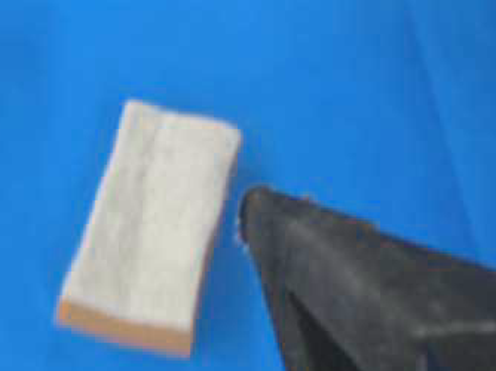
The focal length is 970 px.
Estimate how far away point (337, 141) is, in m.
0.472
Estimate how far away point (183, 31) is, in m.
0.510
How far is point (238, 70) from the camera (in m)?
0.497
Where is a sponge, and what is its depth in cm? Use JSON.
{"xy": [152, 224], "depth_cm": 41.7}
